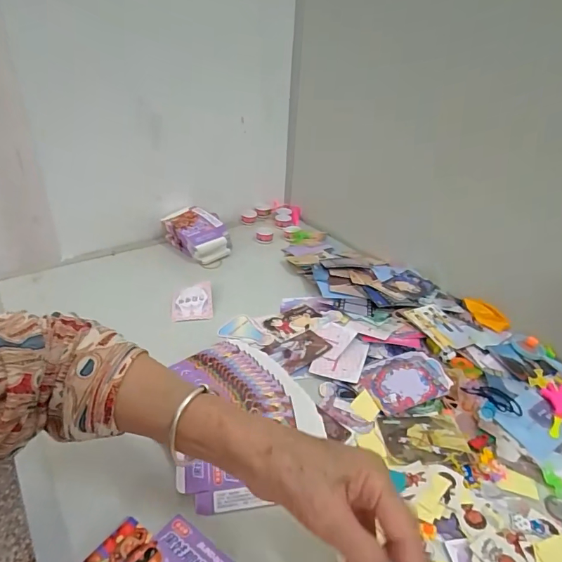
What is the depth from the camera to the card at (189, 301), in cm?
63.5
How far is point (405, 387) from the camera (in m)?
0.503
